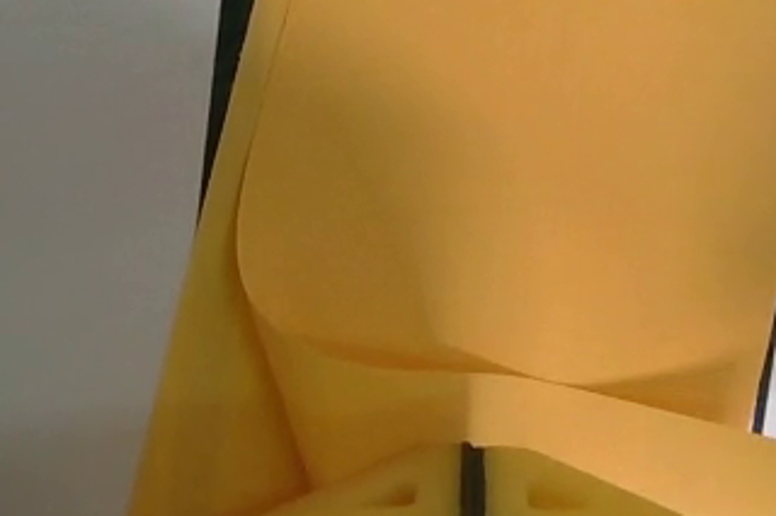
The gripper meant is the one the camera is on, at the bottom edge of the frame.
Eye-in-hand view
How far apart are the jaw tips and the thin orange-yellow paper sheet at 503,199, in inches? Format: JSON Answer: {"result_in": 1.1}
